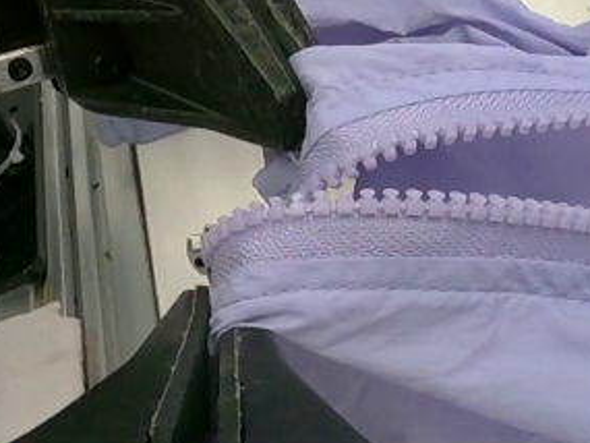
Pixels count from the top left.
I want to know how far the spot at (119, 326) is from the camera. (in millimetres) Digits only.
402
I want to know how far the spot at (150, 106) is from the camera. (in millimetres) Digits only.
188
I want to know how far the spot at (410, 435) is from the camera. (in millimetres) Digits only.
146
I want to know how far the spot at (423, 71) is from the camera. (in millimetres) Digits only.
153
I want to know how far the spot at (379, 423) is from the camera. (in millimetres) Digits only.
142
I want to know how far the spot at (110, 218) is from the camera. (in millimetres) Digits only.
457
